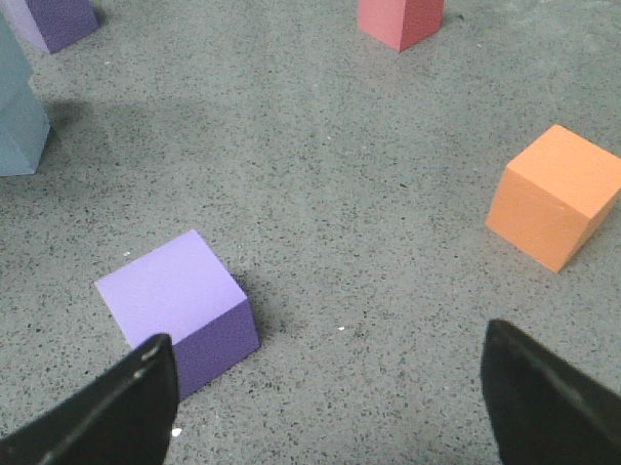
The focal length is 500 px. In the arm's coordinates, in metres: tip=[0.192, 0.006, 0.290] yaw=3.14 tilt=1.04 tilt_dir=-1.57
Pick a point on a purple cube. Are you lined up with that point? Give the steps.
Purple cube: pixel (178, 292)
Spot straight below the gripper: below the image
Error right in the image: about -0.085 m
Error up in the image: about 0.096 m
Image right, in the arm's axes = (cos(yaw), sin(yaw)) = (cos(3.14), sin(3.14)) = (-1.000, 0.002)
Image up, in the arm's axes = (-sin(yaw), cos(yaw)) = (-0.002, -1.000)
Move = error right * image right + error up * image up = -0.085 * (-1.000, 0.002) + 0.096 * (-0.002, -1.000) = (0.085, -0.096) m
New position = tip + move = (0.192, 0.006) + (0.085, -0.096) = (0.277, -0.090) m
Distance to move = sqrt(0.085^2 + (-0.096)^2) = 0.128 m
Lined up (within 0.02 m)? 0.128 >= 0.02, so no
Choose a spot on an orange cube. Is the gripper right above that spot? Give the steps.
Orange cube: pixel (561, 186)
Spot straight below the gripper: below the image
Error right in the image: about 0.141 m
Error up in the image: about 0.168 m
Image right, in the arm's axes = (cos(yaw), sin(yaw)) = (cos(3.14), sin(3.14)) = (-1.000, 0.002)
Image up, in the arm's axes = (-sin(yaw), cos(yaw)) = (-0.002, -1.000)
Move = error right * image right + error up * image up = 0.141 * (-1.000, 0.002) + 0.168 * (-0.002, -1.000) = (-0.141, -0.168) m
New position = tip + move = (0.192, 0.006) + (-0.141, -0.168) = (0.051, -0.162) m
Distance to move = sqrt((-0.141)^2 + (-0.168)^2) = 0.219 m
Lined up (within 0.02 m)? 0.219 >= 0.02, so no
